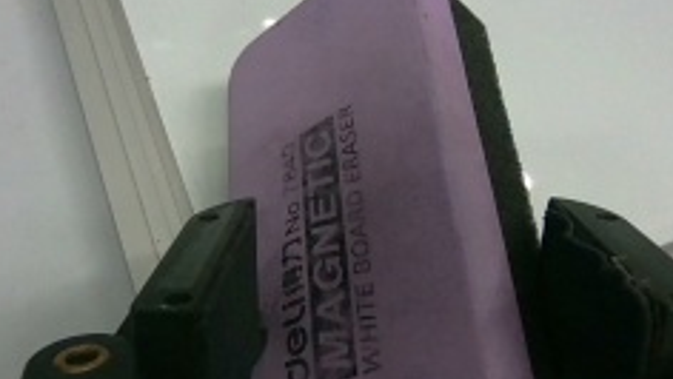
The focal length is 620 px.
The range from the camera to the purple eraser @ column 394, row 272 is 8.8cm.
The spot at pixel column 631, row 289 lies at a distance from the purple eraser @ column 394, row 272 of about 3.1cm.
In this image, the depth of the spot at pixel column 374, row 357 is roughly 8.6cm.
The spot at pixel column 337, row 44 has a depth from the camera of 11.6cm.
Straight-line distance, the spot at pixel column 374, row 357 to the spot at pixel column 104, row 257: 8.1cm.
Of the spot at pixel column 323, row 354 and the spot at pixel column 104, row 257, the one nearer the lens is the spot at pixel column 323, row 354.
